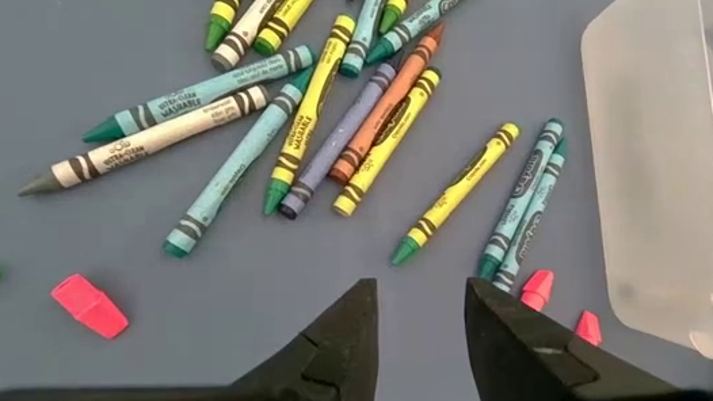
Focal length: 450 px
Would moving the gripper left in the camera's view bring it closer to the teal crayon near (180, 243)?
yes
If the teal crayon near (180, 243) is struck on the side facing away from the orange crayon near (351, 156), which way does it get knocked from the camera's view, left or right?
right
